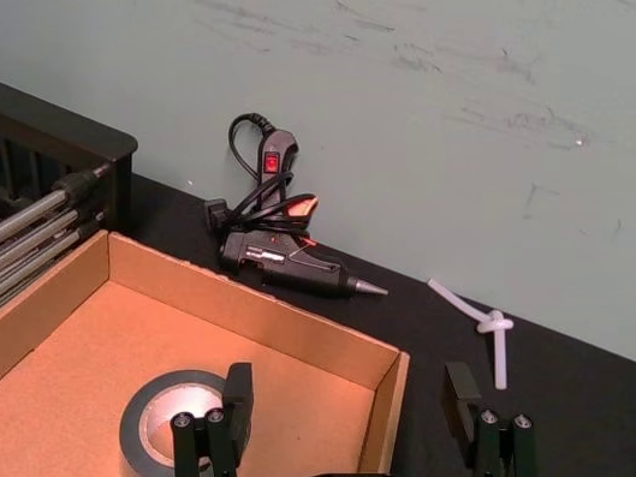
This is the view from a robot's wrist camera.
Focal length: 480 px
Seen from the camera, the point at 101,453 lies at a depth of 23.1 centimeters.
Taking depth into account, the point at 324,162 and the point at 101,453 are 23.4 centimeters apart.
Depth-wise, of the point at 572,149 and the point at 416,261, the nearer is the point at 572,149.
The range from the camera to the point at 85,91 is 39.6 centimeters.
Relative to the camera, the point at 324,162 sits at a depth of 35.9 centimeters.
